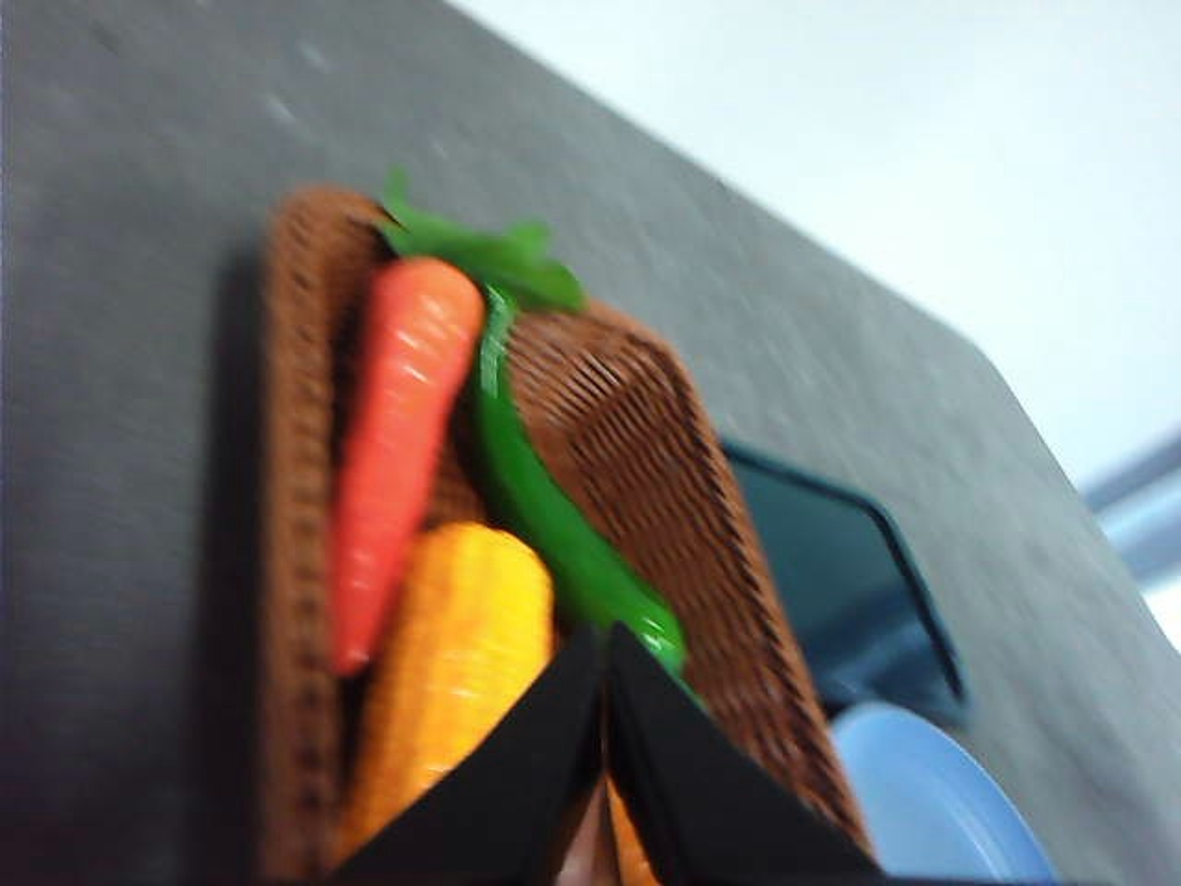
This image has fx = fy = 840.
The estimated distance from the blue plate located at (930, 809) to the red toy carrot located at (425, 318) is 13.8 inches.
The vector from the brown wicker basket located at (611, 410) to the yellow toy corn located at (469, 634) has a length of 7.1 inches.
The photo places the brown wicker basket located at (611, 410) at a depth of 15.4 inches.
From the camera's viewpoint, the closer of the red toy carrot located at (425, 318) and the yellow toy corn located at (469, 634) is the yellow toy corn.
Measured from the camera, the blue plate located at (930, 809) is 16.8 inches away.
